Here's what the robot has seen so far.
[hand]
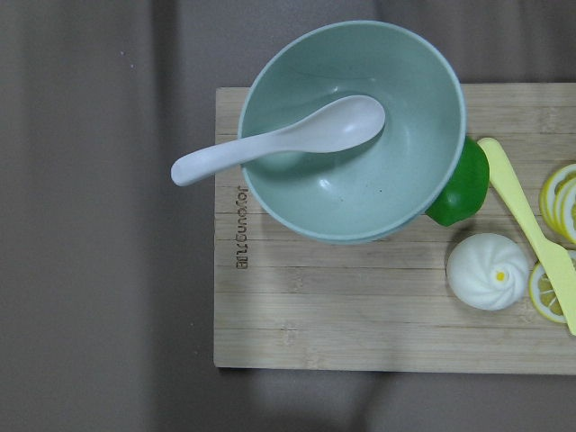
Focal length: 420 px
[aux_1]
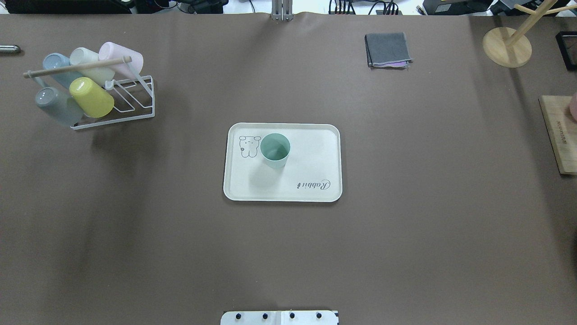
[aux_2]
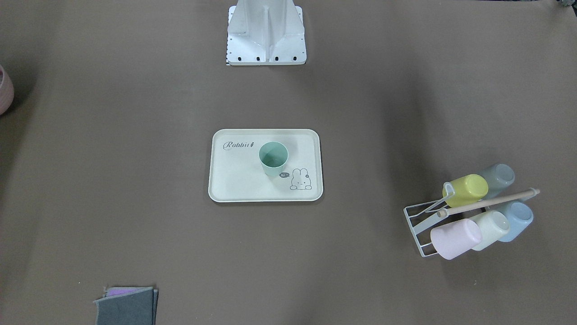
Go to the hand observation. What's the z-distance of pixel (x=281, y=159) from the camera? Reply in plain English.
Depth: 289 millimeters.

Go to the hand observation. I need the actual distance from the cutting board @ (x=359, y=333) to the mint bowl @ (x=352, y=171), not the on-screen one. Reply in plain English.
Just about 140 millimeters.

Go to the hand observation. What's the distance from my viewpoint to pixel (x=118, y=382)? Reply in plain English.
Depth: 368 millimeters.

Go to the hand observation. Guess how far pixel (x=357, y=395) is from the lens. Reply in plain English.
Close to 355 millimeters.

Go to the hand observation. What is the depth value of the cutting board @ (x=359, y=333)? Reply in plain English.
345 millimeters.

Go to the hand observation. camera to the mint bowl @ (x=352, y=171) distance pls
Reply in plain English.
About 292 millimeters from the camera.

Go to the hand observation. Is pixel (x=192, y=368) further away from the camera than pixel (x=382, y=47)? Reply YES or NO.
YES.

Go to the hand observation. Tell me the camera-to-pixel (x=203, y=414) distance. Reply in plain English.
362 millimeters or so.

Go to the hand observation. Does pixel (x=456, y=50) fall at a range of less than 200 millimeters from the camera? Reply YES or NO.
NO.

